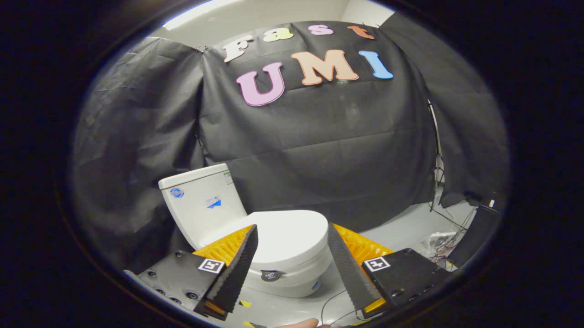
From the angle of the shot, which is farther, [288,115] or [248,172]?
[248,172]

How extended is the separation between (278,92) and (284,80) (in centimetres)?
9.4

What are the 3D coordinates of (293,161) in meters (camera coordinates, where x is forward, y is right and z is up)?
(0.797, -0.015, 0.049)

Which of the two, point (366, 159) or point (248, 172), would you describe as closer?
point (366, 159)

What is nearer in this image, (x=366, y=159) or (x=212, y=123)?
(x=366, y=159)

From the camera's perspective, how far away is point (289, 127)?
0.77m

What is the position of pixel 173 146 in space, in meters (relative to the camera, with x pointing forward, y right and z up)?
(0.611, -0.675, 0.152)

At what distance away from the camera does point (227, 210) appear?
616 mm

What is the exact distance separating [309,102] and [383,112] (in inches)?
16.35

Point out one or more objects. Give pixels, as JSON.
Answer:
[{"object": "closed toilet lid", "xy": [287, 239]}]

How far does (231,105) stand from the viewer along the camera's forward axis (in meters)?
0.80

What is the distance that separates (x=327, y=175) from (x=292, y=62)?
78.8 centimetres

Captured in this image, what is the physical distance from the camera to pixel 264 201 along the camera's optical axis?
872 mm

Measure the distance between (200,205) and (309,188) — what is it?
1.832 feet

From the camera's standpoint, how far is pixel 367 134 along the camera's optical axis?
70.6 centimetres

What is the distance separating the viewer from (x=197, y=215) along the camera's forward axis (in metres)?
0.47

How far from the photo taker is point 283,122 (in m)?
0.77

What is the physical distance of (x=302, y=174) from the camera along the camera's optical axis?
801 mm
